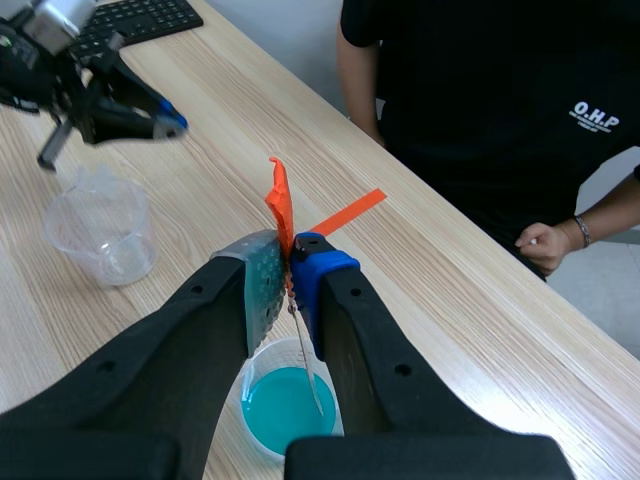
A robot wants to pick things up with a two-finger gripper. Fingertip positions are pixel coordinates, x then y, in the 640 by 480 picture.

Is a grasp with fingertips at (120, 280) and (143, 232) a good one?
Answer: No

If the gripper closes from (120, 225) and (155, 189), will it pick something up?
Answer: Yes

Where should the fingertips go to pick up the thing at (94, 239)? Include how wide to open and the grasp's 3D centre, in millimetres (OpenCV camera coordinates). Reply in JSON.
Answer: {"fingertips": [[109, 244], [156, 267]], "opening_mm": 57, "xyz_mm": [-193, 17, 388]}

